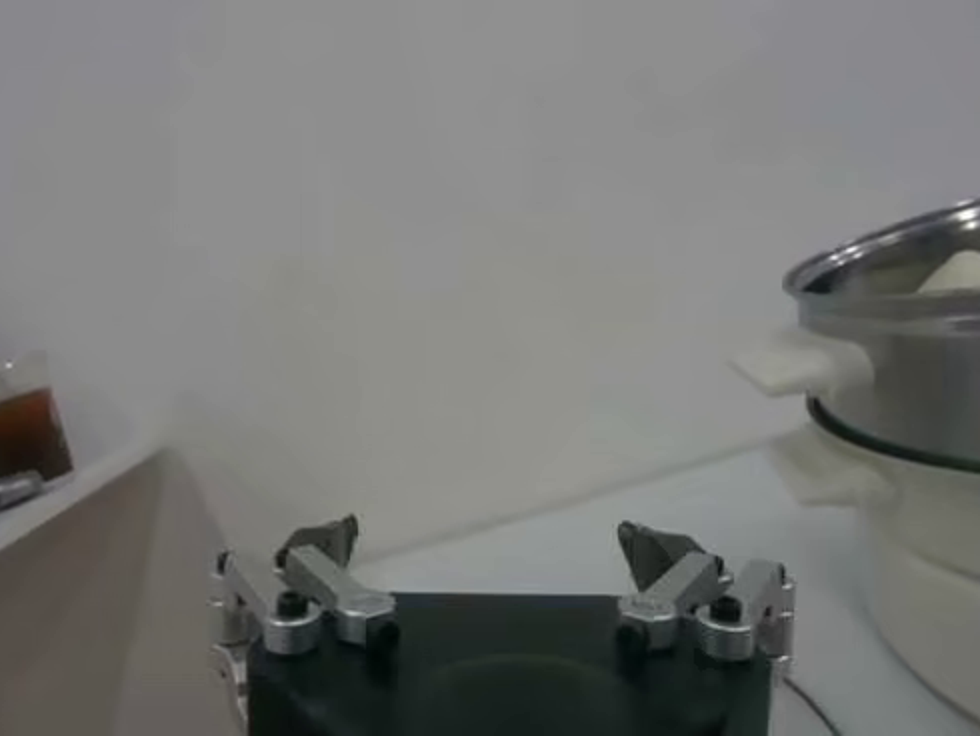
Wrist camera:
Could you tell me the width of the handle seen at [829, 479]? 32 mm
